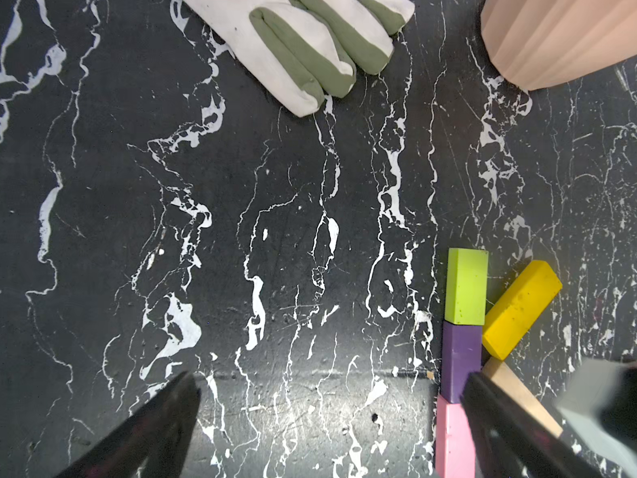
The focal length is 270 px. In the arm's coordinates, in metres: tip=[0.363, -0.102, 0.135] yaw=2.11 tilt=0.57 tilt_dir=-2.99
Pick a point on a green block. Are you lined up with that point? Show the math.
Green block: at (469, 262)
Spot straight below the gripper: (299, 312)
Gap right in the image ≈ 0.143 m
Gap up in the image ≈ 0.036 m
Image right, in the arm's axes = (cos(yaw), sin(yaw)) = (cos(2.11), sin(2.11)) = (-0.513, 0.858)
Image up, in the arm's axes = (-sin(yaw), cos(yaw)) = (-0.858, -0.513)
Move = gap right · image right + gap up · image up = 0.143 · (-0.513, 0.858) + 0.036 · (-0.858, -0.513) = (-0.104, 0.104) m
New position = tip + move = (0.363, -0.102) + (-0.104, 0.104) = (0.259, 0.002) m
Length of the move = √((-0.104)² + 0.104²) = 0.147 m
Lined up (within 0.02 m)? 0.147 ≥ 0.02, so no
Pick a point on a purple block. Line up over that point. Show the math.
Purple block: at (460, 348)
Spot straight below the gripper: (299, 312)
Gap right in the image ≈ 0.134 m
Gap up in the image ≈ -0.031 m
Image right, in the arm's axes = (cos(yaw), sin(yaw)) = (cos(2.11), sin(2.11)) = (-0.513, 0.858)
Image up, in the arm's axes = (-sin(yaw), cos(yaw)) = (-0.858, -0.513)
Move = gap right · image right + gap up · image up = 0.134 · (-0.513, 0.858) + (-0.031) · (-0.858, -0.513) = (-0.042, 0.131) m
New position = tip + move = (0.363, -0.102) + (-0.042, 0.131) = (0.321, 0.029) m
Length of the move = √((-0.042)² + 0.131²) = 0.138 m
Lined up before the move (within 0.02 m)? 0.138 ≥ 0.02, so no
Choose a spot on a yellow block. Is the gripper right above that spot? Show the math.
Yellow block: at (536, 286)
Spot straight below the gripper: (299, 312)
Gap right in the image ≈ 0.213 m
Gap up in the image ≈ 0.015 m
Image right, in the arm's axes = (cos(yaw), sin(yaw)) = (cos(2.11), sin(2.11)) = (-0.513, 0.858)
Image up, in the arm's axes = (-sin(yaw), cos(yaw)) = (-0.858, -0.513)
Move = gap right · image right + gap up · image up = 0.213 · (-0.513, 0.858) + 0.015 · (-0.858, -0.513) = (-0.122, 0.175) m
New position = tip + move = (0.363, -0.102) + (-0.122, 0.175) = (0.241, 0.073) m
Length of the move = √((-0.122)² + 0.175²) = 0.213 m
Lined up (within 0.02 m)? 0.213 ≥ 0.02, so no
